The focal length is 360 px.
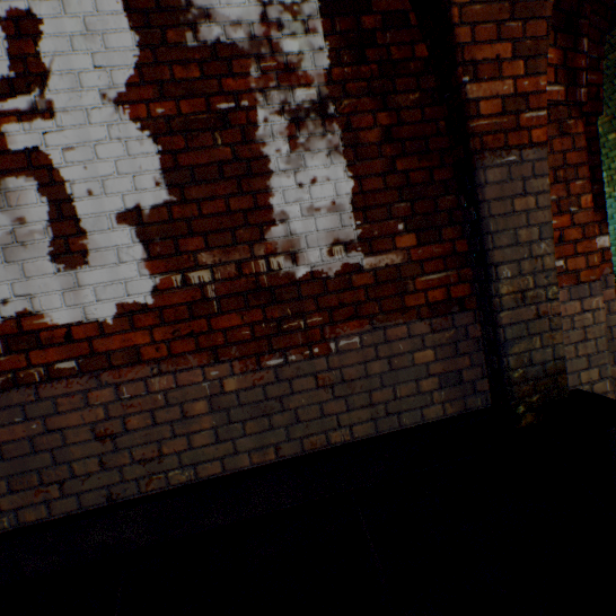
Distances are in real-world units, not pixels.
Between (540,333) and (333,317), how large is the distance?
1272mm

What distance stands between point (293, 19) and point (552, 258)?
205 cm

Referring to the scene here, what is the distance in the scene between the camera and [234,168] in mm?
2033

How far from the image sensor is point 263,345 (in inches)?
83.1

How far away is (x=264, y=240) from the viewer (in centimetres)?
208

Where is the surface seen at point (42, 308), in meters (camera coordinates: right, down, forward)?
(-1.40, 0.00, 1.90)

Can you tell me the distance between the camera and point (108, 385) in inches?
77.9

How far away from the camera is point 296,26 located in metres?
2.05

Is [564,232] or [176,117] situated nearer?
[176,117]

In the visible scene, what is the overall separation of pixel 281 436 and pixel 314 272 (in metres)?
1.00

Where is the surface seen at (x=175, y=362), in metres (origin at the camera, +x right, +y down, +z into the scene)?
(-0.75, 0.31, 2.03)

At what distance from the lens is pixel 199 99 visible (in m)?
1.99

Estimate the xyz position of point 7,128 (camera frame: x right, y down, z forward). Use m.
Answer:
(-1.53, -0.92, 1.84)

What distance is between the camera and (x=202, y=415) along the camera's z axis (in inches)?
81.6

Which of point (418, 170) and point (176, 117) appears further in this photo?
point (418, 170)

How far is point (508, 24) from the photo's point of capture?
1.98 metres

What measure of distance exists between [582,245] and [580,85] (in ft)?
3.23

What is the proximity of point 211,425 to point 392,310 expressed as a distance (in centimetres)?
127

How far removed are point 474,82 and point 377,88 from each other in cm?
53

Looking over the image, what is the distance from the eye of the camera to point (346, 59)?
6.93ft
